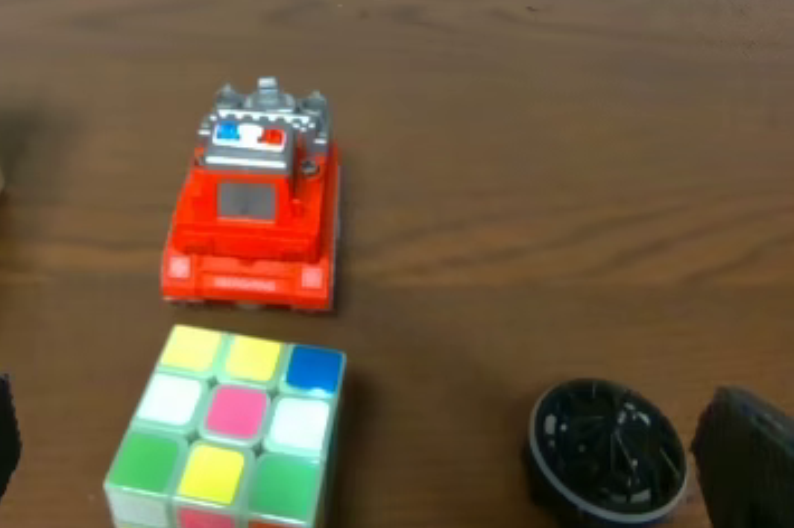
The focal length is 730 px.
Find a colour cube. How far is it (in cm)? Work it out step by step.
Position in the image: (218, 475)
Edge pixels: (122, 444), (328, 478)
Size in the image = √((328 - 122)² + (478 - 444)²) = 209 px
Physical size ≈ 5.6 cm
Depth = focal length × physical size / size in the image = 730 × 5.6 / 209 = 19.6 cm
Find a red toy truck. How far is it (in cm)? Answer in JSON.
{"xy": [249, 253], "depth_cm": 28.8}
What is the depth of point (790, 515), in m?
0.077
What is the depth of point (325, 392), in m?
0.211
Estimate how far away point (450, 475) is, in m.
0.254
